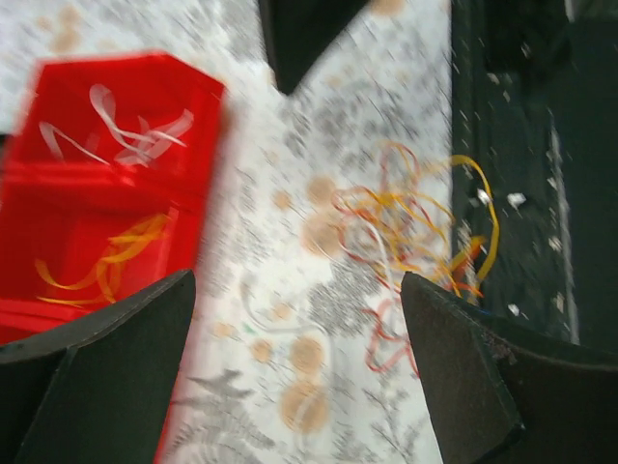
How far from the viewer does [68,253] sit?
0.391m

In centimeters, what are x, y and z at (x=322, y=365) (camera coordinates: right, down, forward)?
(1.7, 10.8, 31.5)

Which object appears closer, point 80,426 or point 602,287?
point 80,426

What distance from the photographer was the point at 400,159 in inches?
13.71

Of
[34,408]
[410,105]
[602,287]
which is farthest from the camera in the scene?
[410,105]

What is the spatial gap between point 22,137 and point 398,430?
41.6cm

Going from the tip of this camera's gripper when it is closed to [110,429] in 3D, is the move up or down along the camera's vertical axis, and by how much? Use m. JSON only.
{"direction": "down", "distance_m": 0.026}

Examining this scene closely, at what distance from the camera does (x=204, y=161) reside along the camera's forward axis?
0.354 metres

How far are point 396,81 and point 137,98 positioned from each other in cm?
26.7

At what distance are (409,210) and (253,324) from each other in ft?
0.562

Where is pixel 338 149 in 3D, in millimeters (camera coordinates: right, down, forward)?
(36, -83, 364)

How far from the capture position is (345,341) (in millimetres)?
316

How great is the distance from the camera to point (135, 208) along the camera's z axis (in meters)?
0.366

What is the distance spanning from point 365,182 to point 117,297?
0.862ft

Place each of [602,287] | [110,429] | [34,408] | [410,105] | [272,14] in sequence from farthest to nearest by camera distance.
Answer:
1. [410,105]
2. [602,287]
3. [272,14]
4. [110,429]
5. [34,408]

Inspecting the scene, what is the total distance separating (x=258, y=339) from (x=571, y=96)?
34.9 centimetres

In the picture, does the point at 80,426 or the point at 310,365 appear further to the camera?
the point at 310,365

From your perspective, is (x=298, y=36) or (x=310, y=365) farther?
(x=310, y=365)

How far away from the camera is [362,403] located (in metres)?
0.301

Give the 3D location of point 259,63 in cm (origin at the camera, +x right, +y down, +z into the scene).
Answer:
(-4.6, -18.7, 41.1)

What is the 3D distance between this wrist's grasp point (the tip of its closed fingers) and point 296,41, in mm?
134

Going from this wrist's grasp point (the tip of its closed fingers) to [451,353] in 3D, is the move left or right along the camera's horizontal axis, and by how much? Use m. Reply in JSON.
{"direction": "right", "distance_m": 0.041}

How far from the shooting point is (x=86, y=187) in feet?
1.064

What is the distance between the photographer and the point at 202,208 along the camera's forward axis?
0.349 meters

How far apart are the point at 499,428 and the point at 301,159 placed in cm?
31.6

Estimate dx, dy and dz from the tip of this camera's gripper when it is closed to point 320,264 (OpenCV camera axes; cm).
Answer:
(1.8, 0.8, 18.9)

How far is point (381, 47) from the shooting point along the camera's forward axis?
38.4cm
